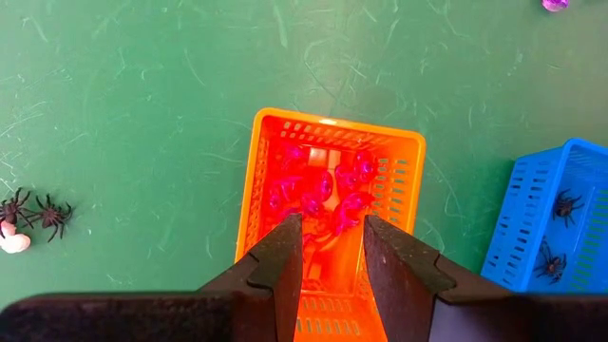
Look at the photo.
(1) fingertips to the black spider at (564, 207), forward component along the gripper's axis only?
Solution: 6.2 in
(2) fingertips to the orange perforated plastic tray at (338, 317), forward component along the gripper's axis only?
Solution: 3.3 in
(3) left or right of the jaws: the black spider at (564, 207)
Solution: right
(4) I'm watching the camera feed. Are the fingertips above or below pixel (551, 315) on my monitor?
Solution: above
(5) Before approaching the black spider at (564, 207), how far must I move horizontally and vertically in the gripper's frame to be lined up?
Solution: right 9.0 in; down 2.7 in
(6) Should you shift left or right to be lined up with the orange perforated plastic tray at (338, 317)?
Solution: right
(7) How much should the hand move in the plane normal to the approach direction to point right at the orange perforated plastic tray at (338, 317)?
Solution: right 0.5 in; down 4.9 in
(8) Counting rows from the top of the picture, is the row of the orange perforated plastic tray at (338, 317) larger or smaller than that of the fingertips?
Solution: larger
